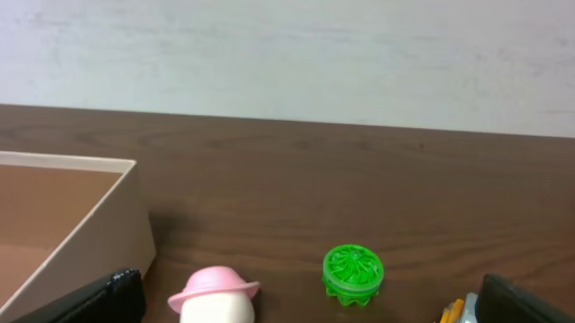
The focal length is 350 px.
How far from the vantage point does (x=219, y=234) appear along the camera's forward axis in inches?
14.30

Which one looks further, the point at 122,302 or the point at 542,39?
the point at 542,39

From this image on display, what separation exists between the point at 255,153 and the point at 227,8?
22.3 centimetres

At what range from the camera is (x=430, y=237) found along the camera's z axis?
0.366m

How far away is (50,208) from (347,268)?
0.855ft

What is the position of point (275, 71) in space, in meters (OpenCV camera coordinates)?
(-0.018, -0.146, 0.575)

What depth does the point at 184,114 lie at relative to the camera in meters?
0.622

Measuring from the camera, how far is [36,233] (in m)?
0.331

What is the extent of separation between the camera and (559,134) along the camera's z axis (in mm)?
598

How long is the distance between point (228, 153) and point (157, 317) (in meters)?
0.268

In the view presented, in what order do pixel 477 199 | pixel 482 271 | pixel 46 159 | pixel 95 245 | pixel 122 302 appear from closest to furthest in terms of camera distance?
pixel 122 302, pixel 95 245, pixel 46 159, pixel 482 271, pixel 477 199

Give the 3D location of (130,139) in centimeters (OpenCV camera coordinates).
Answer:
(-23.2, -3.2, 53.7)

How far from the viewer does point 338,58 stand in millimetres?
559

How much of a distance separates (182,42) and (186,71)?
0.044 meters

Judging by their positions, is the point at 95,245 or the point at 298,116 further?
the point at 298,116

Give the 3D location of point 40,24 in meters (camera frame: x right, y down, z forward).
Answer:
(-0.380, -0.211, 0.565)

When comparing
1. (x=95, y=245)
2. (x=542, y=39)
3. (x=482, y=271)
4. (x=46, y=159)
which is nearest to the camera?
(x=95, y=245)

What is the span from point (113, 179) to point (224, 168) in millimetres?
194

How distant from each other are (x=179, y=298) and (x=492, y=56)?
22.15 inches

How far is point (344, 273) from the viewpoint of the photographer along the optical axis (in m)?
0.290

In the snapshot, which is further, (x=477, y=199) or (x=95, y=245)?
(x=477, y=199)

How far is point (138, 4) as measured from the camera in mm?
541

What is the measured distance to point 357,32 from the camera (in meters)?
0.539
